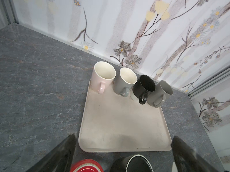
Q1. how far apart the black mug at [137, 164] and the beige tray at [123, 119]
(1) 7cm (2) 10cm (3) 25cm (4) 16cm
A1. 4

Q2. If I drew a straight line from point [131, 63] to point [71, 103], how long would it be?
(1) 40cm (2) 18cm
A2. 1

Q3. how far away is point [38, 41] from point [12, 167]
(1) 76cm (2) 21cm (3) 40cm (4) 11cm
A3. 3

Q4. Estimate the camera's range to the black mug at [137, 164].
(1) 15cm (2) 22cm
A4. 2

